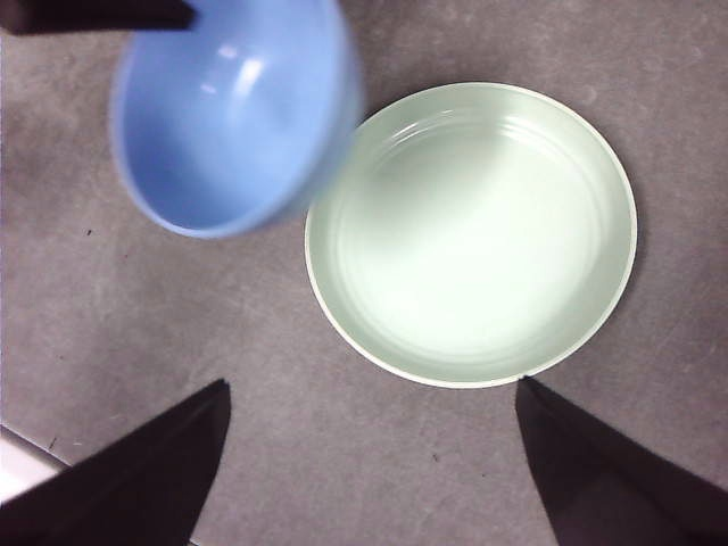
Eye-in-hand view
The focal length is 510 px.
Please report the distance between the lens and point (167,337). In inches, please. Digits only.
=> 14.4
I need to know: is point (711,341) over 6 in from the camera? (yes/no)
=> Yes
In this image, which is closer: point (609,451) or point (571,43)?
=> point (609,451)
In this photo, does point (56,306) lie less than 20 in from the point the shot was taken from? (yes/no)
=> Yes
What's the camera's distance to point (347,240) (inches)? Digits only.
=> 13.9
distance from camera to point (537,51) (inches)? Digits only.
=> 14.6
